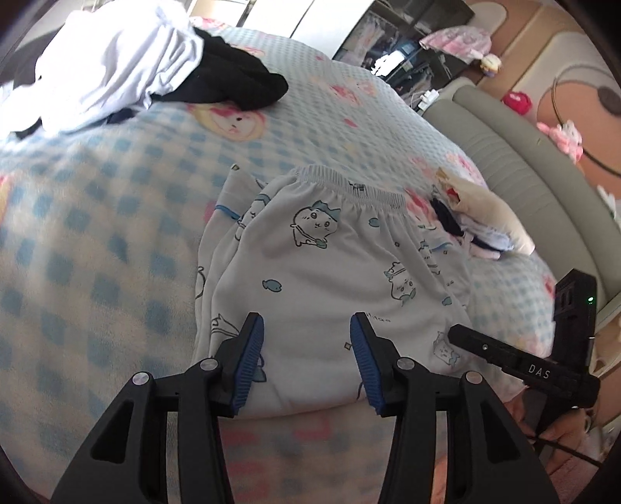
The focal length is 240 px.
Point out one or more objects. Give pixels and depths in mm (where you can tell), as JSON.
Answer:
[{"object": "checked blanket", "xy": [97, 233]}, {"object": "white cartoon-print pants", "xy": [330, 279], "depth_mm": 152}]

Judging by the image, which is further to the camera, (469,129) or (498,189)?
(469,129)

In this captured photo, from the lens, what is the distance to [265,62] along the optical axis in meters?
0.510

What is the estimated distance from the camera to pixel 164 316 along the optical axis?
0.098m

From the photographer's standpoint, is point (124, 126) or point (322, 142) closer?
point (124, 126)

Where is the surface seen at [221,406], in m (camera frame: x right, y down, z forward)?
(-0.026, 0.047, 0.062)

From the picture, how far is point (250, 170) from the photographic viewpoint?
18.7 cm

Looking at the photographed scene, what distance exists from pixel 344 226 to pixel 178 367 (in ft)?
0.451

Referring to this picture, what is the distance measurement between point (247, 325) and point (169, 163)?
132 mm

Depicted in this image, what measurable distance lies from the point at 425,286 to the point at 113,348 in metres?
0.227

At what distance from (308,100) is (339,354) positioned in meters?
0.504

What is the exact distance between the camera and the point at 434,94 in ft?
3.637

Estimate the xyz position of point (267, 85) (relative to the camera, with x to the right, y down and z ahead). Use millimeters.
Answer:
(-57, -265, 298)

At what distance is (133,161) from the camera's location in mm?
128

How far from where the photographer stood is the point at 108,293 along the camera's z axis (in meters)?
0.085

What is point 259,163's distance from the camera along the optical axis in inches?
7.88

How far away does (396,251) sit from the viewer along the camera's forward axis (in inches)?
7.39

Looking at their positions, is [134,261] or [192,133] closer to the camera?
[134,261]
